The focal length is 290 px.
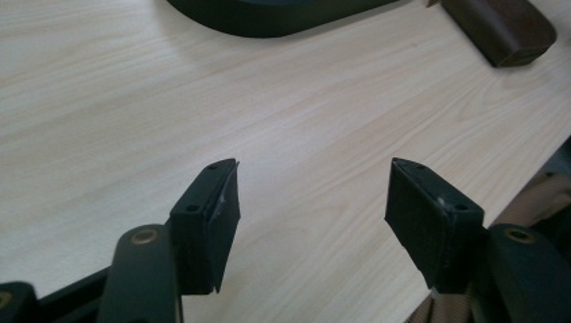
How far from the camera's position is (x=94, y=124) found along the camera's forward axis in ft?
0.531

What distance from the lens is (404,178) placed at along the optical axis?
91mm

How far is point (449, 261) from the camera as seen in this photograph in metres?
0.072

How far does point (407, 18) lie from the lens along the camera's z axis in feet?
0.934

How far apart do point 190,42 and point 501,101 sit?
276 millimetres

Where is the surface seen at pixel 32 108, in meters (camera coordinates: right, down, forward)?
(-0.137, -0.029, 0.157)

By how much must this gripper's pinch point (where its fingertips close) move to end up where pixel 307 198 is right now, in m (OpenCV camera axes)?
(0.004, 0.015, 0.064)

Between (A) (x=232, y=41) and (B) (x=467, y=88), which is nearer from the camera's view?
(A) (x=232, y=41)

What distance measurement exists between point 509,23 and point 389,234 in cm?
25.2

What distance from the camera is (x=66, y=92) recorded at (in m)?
0.165

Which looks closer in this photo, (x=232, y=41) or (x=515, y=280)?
(x=515, y=280)

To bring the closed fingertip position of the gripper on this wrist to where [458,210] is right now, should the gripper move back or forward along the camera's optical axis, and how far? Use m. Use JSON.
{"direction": "back", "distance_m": 0.044}

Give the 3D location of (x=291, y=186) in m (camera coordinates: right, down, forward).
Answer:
(0.004, 0.015, 0.178)

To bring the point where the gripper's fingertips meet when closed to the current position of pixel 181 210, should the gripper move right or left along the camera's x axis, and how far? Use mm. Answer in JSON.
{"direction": "left", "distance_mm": 35}

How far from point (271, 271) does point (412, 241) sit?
0.290 feet

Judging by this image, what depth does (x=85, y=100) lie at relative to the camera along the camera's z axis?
0.544ft

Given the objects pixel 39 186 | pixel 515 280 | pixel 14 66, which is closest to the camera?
pixel 515 280

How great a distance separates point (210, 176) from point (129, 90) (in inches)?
4.78

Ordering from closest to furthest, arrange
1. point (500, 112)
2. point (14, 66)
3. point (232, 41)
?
point (14, 66) < point (232, 41) < point (500, 112)

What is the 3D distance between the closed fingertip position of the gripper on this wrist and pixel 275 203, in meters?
0.061

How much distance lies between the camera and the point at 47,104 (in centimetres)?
15.9

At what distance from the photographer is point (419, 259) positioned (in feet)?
0.271

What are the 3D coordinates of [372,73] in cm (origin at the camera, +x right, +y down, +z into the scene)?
(7.1, -7.2, 23.8)

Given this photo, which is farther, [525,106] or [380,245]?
[525,106]

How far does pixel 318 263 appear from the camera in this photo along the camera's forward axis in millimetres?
163

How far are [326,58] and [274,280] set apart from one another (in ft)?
0.552
